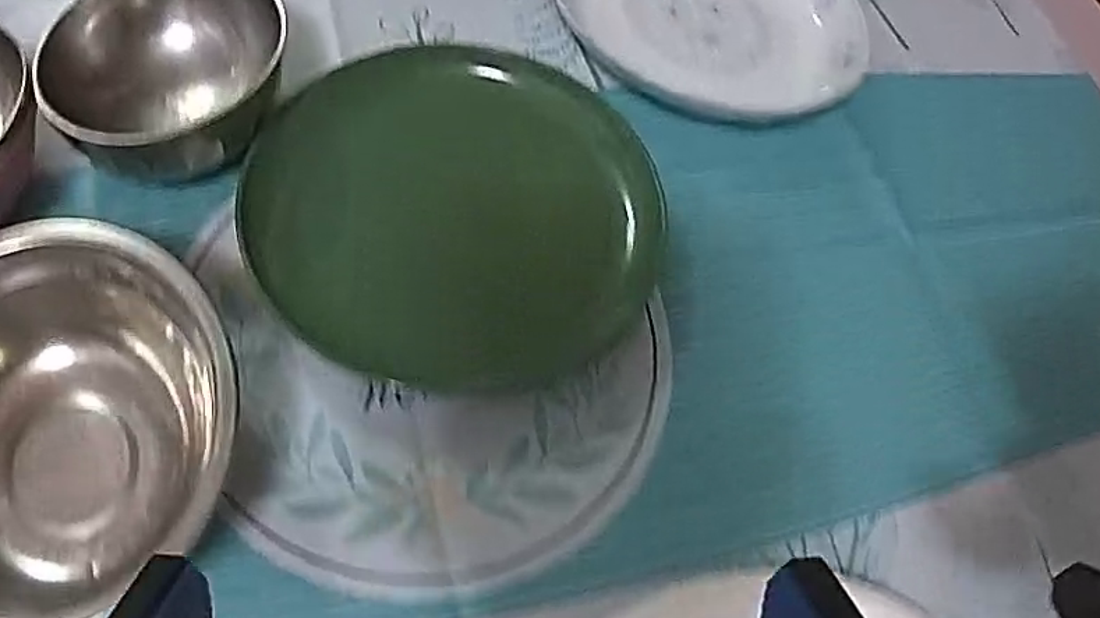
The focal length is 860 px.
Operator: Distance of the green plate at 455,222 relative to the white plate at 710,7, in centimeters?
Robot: 20.4 cm
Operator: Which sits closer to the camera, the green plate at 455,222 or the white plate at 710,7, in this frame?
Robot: the green plate
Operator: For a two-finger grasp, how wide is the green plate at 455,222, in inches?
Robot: 6.9 in
